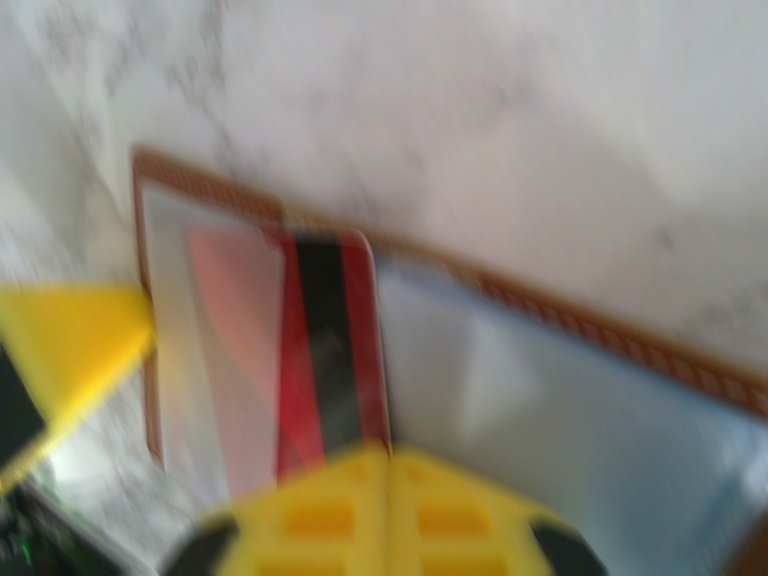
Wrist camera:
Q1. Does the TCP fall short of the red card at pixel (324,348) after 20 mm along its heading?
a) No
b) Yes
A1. a) No

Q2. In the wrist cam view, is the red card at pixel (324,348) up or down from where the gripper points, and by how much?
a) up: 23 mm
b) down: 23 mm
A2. a) up: 23 mm

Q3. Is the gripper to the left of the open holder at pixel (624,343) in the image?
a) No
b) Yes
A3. b) Yes

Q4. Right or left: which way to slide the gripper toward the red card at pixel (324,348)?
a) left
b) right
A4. a) left

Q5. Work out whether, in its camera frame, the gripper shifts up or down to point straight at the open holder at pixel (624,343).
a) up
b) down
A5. a) up

